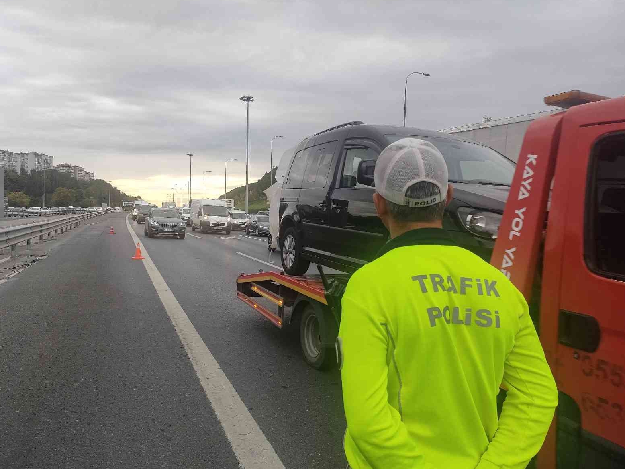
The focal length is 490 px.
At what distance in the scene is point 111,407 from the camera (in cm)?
395

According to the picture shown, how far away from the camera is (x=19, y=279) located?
10.3 meters

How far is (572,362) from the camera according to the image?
7.49 feet

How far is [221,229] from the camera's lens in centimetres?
3057

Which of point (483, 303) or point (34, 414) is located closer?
point (483, 303)

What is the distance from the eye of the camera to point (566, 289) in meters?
2.31

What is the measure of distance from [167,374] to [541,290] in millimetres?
3571

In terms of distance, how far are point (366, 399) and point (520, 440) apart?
1.66 feet

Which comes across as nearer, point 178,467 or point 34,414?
point 178,467

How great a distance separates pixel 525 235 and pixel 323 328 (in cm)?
243

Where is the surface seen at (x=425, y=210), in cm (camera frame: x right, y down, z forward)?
(33, -7, 141)

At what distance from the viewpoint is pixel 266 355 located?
5403 millimetres

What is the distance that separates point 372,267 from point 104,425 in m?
3.18

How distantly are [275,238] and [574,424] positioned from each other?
587cm

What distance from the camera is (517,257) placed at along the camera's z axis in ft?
8.49

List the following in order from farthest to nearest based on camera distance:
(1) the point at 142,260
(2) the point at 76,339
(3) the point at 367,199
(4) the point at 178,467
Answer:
(1) the point at 142,260
(2) the point at 76,339
(3) the point at 367,199
(4) the point at 178,467

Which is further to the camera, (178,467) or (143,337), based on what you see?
(143,337)

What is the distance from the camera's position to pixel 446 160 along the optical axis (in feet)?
14.6

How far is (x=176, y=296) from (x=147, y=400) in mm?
4706

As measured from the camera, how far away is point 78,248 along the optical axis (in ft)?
56.8

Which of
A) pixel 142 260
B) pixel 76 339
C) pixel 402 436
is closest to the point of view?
pixel 402 436

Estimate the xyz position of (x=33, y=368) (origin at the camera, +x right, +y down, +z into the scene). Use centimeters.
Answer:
(-277, 133, 485)

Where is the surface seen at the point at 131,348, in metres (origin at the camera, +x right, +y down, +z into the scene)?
(-2.06, 1.30, 5.56)
